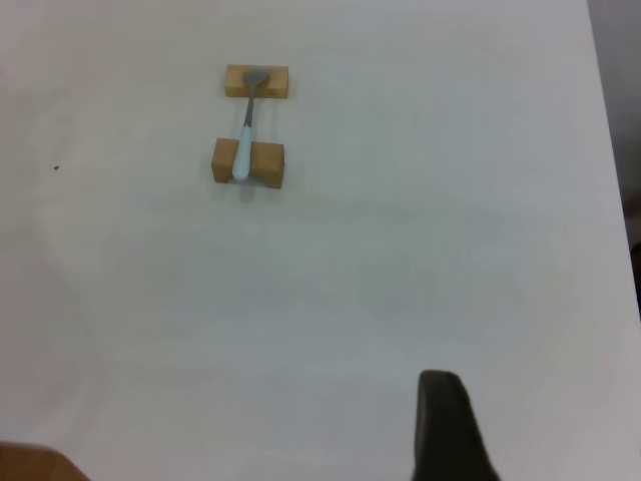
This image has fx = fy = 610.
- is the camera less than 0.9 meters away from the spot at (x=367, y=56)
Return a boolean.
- true
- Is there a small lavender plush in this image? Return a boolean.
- false
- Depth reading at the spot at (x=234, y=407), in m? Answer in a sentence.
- The depth at the spot at (x=234, y=407) is 0.447 meters.
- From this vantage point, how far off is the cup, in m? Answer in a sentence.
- The camera can't see the cup from here.
